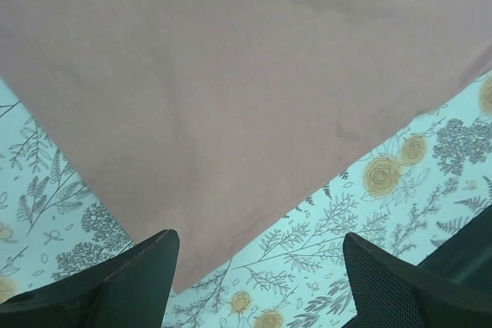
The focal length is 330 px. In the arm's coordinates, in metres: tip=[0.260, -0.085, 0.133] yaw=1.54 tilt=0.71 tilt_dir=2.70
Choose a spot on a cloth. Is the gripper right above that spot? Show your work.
Cloth: pixel (203, 111)
Where the gripper would land: (211, 187)
Gap right in the image ≈ -0.004 m
Gap up in the image ≈ 0.059 m
Image right, in the arm's axes = (cos(yaw), sin(yaw)) = (cos(1.54), sin(1.54)) = (0.031, 1.000)
Image up, in the arm's axes = (-sin(yaw), cos(yaw)) = (-1.000, 0.031)
Move = gap right * image right + gap up * image up = -0.004 * (0.031, 1.000) + 0.059 * (-1.000, 0.031) = (-0.059, -0.002) m
Goal = tip + move = (0.260, -0.085) + (-0.059, -0.002) = (0.201, -0.087) m
Distance to move = sqrt((-0.059)^2 + (-0.002)^2) = 0.059 m
Lined up (within 0.02 m)? 0.059 >= 0.02, so no
